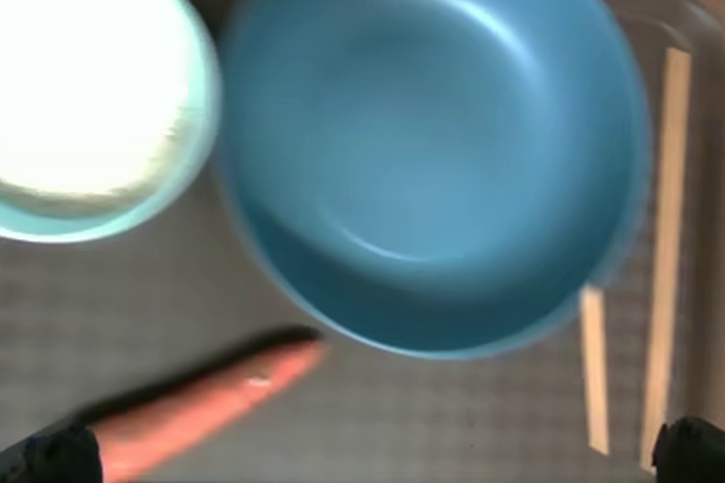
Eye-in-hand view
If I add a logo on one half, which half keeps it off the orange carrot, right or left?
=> right
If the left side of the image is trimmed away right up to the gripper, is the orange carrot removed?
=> yes
